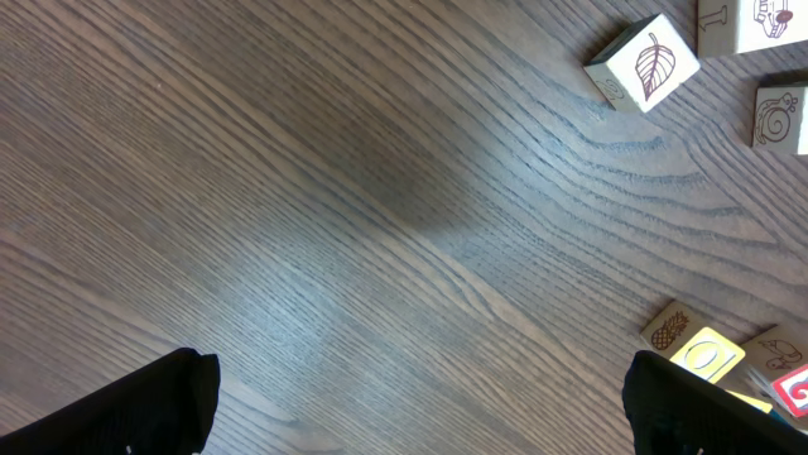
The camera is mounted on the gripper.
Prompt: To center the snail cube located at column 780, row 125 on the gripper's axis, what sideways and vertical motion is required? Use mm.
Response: In gripper coordinates, pointing the fingers straight at the snail cube located at column 780, row 125 calls for a shift of 178 mm right and 32 mm up.

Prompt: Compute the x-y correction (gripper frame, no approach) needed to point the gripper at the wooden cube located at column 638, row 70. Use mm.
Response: It's 102 mm right and 56 mm up in the gripper's frame.

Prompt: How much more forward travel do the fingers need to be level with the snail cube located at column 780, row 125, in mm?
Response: Roughly 123 mm.

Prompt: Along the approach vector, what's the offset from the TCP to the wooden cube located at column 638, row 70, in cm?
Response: It's 12.0 cm.

